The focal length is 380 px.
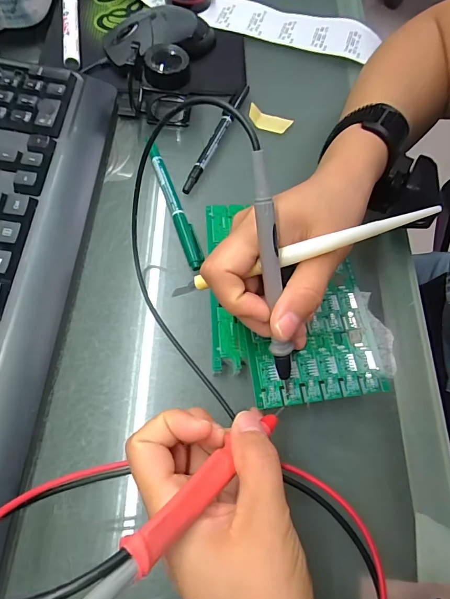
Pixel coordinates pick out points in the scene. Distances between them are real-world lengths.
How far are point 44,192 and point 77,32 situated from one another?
0.211 m

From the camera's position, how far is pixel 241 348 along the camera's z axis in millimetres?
253

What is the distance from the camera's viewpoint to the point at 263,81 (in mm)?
388

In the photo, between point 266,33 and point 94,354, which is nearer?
point 94,354

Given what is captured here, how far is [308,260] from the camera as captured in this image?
0.209m

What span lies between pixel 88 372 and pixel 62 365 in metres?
0.019

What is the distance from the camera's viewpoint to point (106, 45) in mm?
377

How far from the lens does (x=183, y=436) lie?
0.612 feet

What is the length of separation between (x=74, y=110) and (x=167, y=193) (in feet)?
0.378

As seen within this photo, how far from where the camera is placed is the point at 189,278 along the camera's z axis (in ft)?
0.961

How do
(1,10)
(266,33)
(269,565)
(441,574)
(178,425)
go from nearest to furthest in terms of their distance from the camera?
(269,565)
(178,425)
(441,574)
(1,10)
(266,33)

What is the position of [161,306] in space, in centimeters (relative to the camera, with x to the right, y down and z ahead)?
(-4.8, 0.5, 28.6)

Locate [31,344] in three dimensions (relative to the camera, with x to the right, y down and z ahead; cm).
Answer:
(-12.9, 3.0, 25.2)

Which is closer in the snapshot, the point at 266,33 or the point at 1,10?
the point at 1,10

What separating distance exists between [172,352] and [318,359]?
10.2 centimetres

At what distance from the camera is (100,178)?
331 millimetres

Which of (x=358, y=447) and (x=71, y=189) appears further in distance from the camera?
(x=71, y=189)

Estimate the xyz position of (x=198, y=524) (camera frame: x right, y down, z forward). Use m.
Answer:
(-0.011, 0.094, 0.157)

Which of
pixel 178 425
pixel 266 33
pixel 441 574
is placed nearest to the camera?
pixel 178 425

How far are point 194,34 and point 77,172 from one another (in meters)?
0.200

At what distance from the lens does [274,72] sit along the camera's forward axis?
0.396 meters

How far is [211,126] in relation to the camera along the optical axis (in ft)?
1.182

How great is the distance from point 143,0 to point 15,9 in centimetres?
13.8
